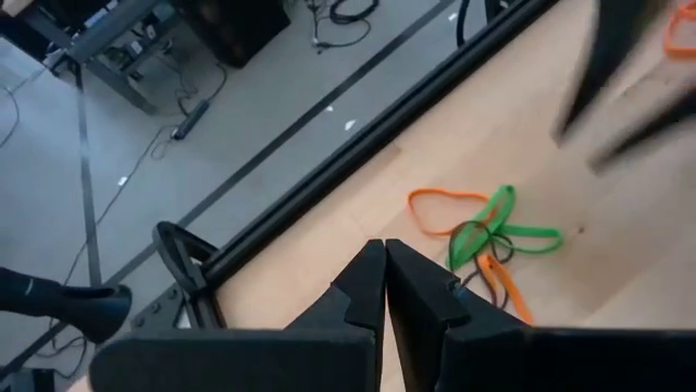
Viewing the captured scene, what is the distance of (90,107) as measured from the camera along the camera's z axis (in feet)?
9.37

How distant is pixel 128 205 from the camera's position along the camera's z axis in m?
2.01

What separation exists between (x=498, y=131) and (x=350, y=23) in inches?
75.14

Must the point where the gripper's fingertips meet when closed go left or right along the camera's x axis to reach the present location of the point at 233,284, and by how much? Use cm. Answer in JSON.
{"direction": "left", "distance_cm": 12.2}

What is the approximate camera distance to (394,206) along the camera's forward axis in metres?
0.30

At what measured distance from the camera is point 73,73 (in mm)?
3374

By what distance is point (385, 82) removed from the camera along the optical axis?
1.62 m

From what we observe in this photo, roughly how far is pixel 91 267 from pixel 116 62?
1.38 meters

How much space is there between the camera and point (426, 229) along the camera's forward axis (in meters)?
0.28

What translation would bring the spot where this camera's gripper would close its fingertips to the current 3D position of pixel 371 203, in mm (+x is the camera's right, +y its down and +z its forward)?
(8, -16, 206)

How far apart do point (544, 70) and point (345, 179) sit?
20.3cm

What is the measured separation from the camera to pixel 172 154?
2068mm

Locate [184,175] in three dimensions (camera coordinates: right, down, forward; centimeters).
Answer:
(-91.0, -12.9, 191.9)

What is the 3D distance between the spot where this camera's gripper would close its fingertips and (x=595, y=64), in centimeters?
13.2

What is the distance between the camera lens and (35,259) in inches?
84.55

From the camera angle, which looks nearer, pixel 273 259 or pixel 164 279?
pixel 273 259

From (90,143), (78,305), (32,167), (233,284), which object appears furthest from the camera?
(32,167)

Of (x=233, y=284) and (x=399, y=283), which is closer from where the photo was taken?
(x=399, y=283)

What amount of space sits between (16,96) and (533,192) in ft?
16.56

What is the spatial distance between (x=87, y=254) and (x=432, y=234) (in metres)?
2.30

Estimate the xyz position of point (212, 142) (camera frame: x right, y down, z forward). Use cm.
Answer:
(-77.0, -32.0, 195.8)

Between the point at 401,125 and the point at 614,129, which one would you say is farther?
the point at 401,125

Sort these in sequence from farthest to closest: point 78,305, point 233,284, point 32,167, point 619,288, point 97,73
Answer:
1. point 32,167
2. point 97,73
3. point 78,305
4. point 233,284
5. point 619,288

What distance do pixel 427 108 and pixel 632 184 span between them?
17.2 centimetres

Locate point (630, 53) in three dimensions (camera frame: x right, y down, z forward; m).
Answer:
(0.126, -0.066, 0.157)

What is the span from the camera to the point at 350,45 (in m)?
1.87

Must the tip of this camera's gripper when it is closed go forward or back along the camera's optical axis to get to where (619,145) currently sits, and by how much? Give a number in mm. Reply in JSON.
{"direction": "forward", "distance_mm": 49}
